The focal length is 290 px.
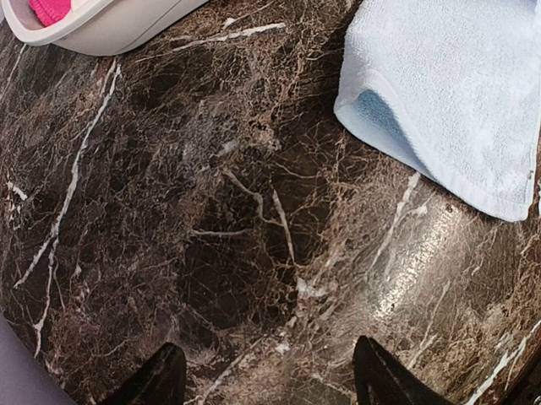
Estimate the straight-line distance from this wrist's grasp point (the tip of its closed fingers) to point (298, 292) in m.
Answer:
0.081

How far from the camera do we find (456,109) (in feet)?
0.493

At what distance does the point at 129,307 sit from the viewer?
0.183 metres

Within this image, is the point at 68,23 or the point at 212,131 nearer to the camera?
the point at 68,23

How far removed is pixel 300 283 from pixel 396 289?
0.203 feet

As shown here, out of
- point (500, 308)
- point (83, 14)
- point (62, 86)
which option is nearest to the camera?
point (83, 14)

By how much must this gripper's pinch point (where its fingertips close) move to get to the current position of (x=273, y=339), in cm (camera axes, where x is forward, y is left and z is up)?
(7.9, -0.4, -3.3)

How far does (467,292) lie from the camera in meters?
0.157

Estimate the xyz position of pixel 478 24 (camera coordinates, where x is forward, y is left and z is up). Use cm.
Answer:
(14.6, -16.2, 13.4)

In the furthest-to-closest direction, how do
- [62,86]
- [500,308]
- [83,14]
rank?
1. [62,86]
2. [500,308]
3. [83,14]

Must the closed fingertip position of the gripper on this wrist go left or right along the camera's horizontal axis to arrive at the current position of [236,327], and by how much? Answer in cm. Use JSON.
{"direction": "left", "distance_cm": 2.0}

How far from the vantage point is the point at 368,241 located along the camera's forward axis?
0.168 meters

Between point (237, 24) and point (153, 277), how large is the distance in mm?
190

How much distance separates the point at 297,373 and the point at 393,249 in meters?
0.102

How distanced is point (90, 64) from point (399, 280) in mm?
290

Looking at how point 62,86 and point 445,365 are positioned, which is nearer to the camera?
point 445,365

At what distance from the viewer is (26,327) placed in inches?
7.70

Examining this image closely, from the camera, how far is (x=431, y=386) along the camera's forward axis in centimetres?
15.5

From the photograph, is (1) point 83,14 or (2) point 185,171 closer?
(1) point 83,14

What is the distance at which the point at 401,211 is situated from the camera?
0.166 metres

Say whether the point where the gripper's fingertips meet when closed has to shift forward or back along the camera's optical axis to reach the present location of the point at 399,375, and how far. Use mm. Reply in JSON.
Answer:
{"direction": "back", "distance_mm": 29}

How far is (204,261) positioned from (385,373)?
133mm

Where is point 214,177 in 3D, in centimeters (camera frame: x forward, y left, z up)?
(18.0, 3.1, 1.6)

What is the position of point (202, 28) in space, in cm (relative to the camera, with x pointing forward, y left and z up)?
(18.8, 4.6, 13.2)

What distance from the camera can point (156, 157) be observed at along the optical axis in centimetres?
18.6

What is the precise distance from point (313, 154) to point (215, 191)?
0.064 m

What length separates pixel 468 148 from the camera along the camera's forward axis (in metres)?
0.150
